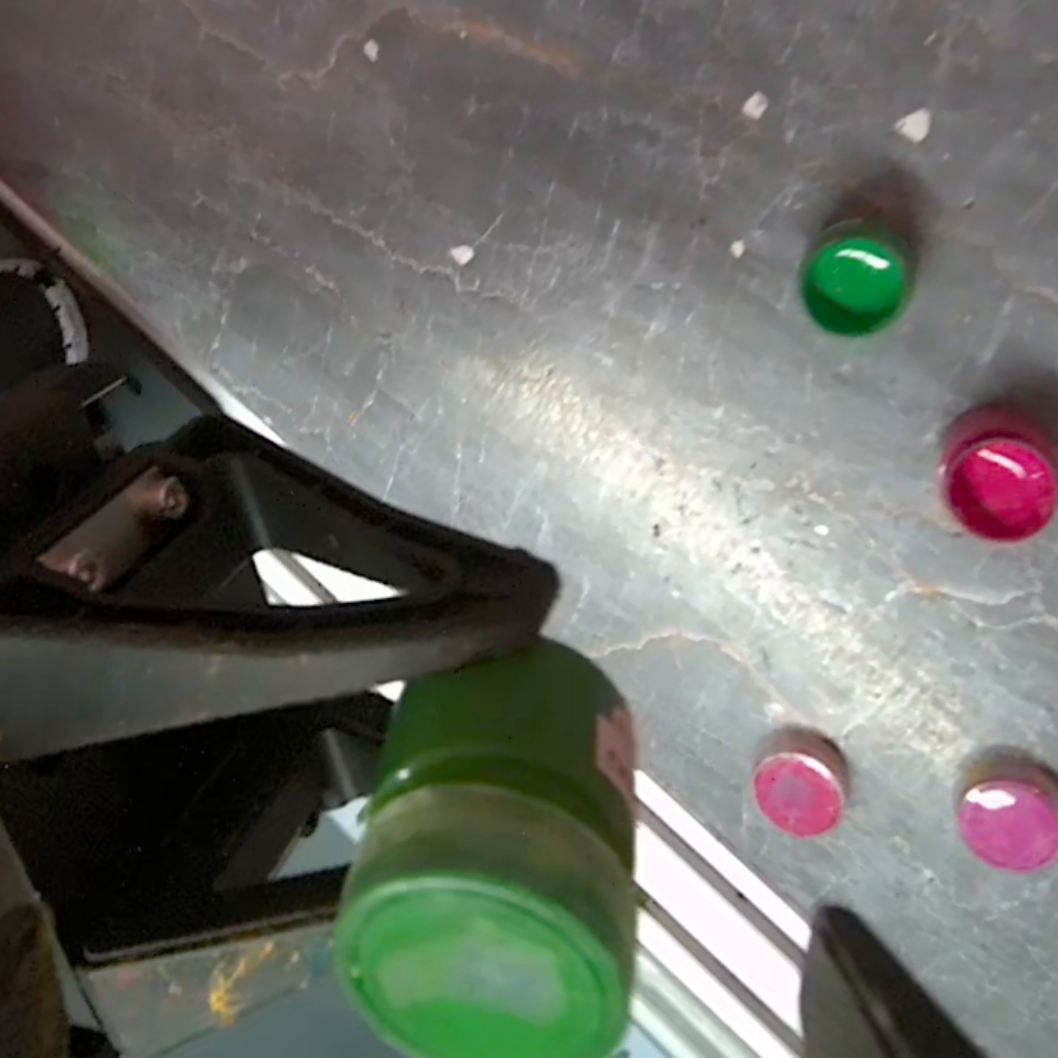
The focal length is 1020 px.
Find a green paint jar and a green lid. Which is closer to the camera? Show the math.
Green paint jar: pixel (491, 887), depth ~ 10.6 cm
Green lid: pixel (855, 280), depth ~ 30.6 cm
Compare the depths: 10.6 < 30.6
Answer: green paint jar
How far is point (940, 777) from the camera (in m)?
0.36
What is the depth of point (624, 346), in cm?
37.1
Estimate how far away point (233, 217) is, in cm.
43.0
